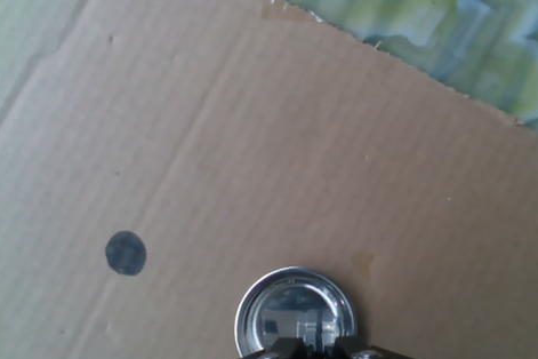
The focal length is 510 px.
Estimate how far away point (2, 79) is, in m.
0.28
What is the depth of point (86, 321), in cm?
27.4
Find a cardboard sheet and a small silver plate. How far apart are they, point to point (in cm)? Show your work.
Cardboard sheet: pixel (213, 129), depth ~ 27.8 cm
Small silver plate: pixel (296, 304), depth ~ 26.4 cm
Difference in the image plane ~ 10.2 cm
Depth difference = 27.8 - 26.4 = 1.4 cm
Straight-line distance = sqrt(difference in the image plane**2 + depth difference**2) = sqrt(10.2**2 + 1.4**2) = 10.3 cm
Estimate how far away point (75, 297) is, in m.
0.27
